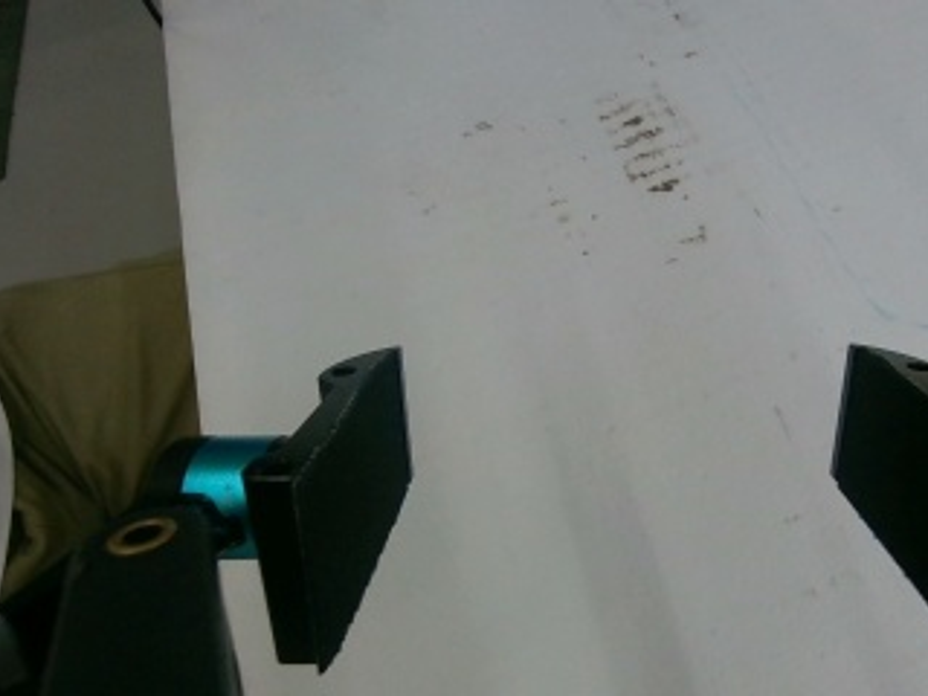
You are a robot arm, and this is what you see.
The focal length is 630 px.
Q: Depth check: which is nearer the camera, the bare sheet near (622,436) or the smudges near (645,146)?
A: The bare sheet
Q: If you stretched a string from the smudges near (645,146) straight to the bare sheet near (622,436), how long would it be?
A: 15.7 centimeters
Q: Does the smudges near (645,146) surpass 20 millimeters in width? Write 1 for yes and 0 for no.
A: 1
